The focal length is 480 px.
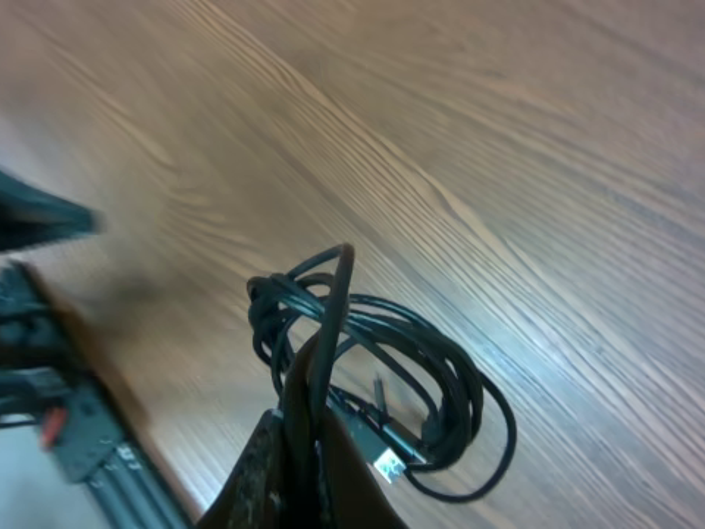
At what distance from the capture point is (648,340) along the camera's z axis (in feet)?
1.260

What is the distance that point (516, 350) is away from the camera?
0.399 metres

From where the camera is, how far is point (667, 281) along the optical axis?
39.1 cm

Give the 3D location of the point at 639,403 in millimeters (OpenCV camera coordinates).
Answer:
(215, 104, 375)

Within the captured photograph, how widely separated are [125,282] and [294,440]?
0.465 m

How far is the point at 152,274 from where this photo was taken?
1.575 feet

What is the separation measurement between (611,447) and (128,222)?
492 mm

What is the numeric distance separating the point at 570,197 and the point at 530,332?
0.121 meters

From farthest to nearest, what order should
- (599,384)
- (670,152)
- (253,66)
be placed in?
(253,66) > (670,152) > (599,384)

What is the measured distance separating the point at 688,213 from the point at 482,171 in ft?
0.533

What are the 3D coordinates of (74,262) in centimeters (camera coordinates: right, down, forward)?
(-30.8, -0.3, 50.3)

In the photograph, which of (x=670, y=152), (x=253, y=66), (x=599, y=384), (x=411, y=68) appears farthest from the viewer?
(x=253, y=66)

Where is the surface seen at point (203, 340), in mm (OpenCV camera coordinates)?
(-145, 73, 453)

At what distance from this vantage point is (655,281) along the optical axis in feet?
1.289

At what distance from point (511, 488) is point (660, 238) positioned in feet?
0.757

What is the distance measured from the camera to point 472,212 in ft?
1.422

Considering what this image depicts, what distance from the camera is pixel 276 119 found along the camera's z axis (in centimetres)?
49.6

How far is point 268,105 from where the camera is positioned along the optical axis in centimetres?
50.2

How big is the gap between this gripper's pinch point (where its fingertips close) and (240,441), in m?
0.364

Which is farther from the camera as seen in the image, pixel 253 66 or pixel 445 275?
pixel 253 66

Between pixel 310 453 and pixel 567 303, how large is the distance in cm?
37.1

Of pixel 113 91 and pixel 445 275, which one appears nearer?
pixel 445 275

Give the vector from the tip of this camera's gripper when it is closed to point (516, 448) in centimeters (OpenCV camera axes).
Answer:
(13.5, 10.9, 28.7)

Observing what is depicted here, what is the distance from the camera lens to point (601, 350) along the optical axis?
388mm

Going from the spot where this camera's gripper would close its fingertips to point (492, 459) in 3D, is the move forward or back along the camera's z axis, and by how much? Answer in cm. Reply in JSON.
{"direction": "forward", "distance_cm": 28.9}

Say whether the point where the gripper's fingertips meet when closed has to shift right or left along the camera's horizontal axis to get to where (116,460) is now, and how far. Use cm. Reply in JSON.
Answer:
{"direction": "left", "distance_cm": 20.8}
